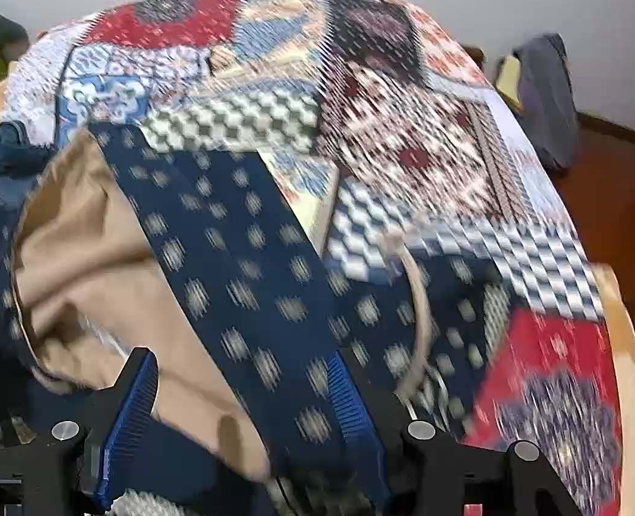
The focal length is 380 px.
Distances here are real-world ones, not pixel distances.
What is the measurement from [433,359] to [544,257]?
0.172m

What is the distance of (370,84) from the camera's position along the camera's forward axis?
419 mm

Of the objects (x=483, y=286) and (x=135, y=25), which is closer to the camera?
(x=483, y=286)

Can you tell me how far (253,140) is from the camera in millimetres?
342

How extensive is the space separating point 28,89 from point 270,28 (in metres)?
0.358

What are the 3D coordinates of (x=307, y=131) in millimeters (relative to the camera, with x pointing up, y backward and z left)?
(125, -358, 7)

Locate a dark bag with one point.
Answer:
(549, 100)

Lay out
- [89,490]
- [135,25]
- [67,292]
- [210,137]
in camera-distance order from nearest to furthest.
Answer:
[89,490] < [67,292] < [210,137] < [135,25]

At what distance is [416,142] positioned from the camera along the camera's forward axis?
1.279ft

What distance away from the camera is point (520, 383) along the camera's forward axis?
20.7 cm

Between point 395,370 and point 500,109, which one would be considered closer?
point 395,370

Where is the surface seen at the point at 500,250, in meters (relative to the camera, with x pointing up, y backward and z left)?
(0.007, -0.297, -0.160)

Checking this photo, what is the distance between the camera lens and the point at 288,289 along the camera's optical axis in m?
0.206

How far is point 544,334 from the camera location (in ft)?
0.754

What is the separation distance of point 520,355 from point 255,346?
17.5cm

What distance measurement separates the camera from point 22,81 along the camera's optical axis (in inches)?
14.21

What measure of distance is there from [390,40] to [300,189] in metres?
0.361

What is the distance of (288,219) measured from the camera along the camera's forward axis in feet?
0.779
